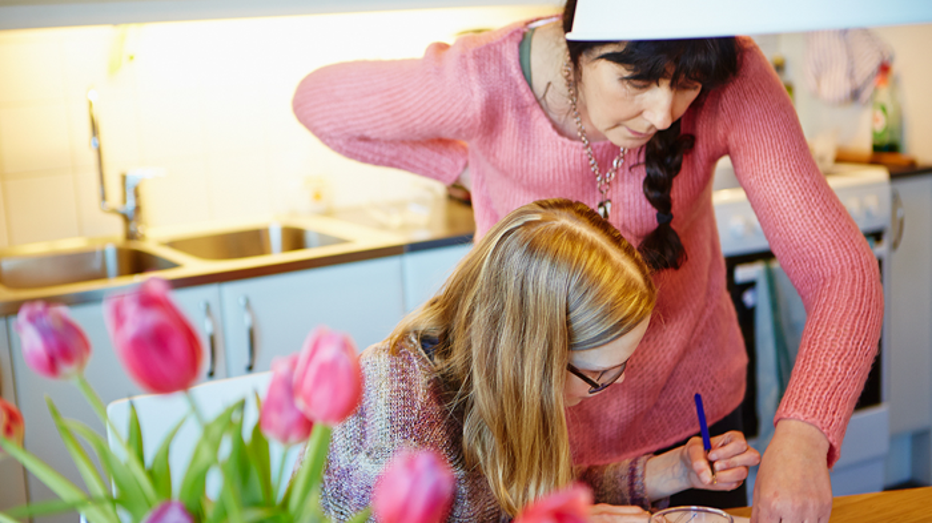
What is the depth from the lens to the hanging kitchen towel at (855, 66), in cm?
270.9
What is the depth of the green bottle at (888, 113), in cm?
268.6
